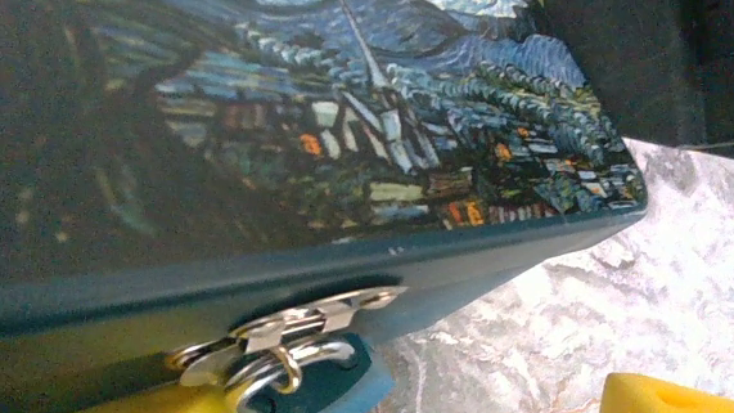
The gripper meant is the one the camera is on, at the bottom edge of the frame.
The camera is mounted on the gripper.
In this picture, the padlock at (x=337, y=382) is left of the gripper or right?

left

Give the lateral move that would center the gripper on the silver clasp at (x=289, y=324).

0.7 in left

